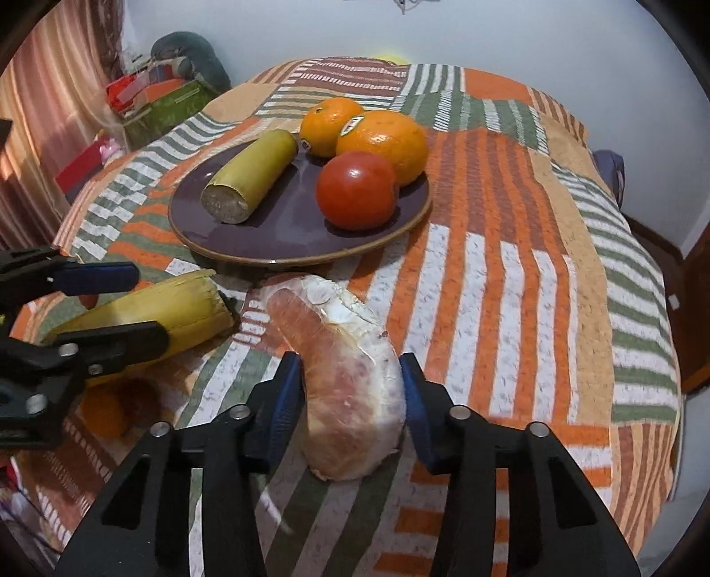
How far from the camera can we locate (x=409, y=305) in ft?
0.442

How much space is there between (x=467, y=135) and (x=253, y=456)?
31.3cm

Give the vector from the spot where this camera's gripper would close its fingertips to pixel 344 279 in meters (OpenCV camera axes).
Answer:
(-0.002, -0.044, 0.015)

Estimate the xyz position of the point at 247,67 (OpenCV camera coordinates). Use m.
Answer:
(-0.531, -1.207, 1.014)

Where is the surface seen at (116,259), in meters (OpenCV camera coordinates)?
(-0.206, -0.031, 0.179)

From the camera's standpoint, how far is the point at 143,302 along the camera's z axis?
4.11 inches

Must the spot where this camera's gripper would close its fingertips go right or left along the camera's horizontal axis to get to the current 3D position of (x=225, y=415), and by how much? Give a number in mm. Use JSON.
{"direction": "left", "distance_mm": 39}

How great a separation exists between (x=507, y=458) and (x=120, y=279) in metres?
0.198

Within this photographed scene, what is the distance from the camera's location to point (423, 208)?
0.518 ft

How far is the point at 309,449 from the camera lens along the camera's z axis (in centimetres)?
9.4

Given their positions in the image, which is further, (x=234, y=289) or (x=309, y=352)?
(x=234, y=289)

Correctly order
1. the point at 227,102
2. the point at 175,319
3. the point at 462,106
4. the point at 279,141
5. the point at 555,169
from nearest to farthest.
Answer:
the point at 175,319 → the point at 279,141 → the point at 555,169 → the point at 462,106 → the point at 227,102

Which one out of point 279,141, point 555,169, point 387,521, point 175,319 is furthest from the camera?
point 555,169

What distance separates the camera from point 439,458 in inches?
2.46

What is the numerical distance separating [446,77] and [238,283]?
47.0 centimetres

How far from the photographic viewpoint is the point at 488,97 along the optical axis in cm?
28.4

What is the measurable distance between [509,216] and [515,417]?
0.447ft

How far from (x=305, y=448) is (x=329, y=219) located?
119 mm

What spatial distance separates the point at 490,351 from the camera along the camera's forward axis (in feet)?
0.396

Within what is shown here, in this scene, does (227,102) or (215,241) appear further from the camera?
(227,102)

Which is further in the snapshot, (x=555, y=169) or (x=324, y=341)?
(x=555, y=169)

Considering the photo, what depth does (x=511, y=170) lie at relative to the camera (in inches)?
8.23

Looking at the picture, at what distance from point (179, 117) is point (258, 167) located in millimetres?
1439

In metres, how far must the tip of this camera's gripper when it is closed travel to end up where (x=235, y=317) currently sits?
0.066

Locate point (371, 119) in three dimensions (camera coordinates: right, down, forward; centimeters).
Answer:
(1.7, -12.0, 16.2)

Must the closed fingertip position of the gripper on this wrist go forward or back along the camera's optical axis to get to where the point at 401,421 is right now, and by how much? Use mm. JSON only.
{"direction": "back", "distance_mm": 34}

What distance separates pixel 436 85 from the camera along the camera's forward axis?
0.328 metres
